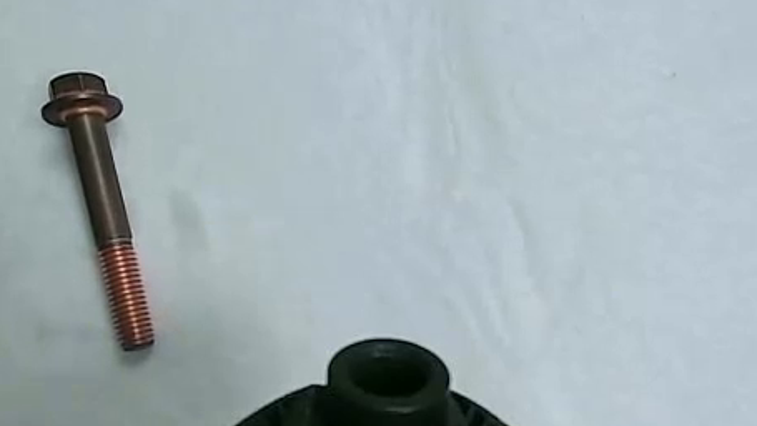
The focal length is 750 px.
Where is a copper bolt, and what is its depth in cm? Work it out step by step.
Location: (82, 105)
Edge pixels: (69, 74), (145, 298)
Span in pixels = √((145 − 69)² + (298 − 74)²) = 237 px
Physical span ≈ 5.9 cm
Distance = focal length × physical span ÷ span in pixels = 750 × 5.9 ÷ 237 = 18.7 cm
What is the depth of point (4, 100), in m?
0.206
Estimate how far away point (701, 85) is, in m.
0.197
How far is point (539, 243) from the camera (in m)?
0.195
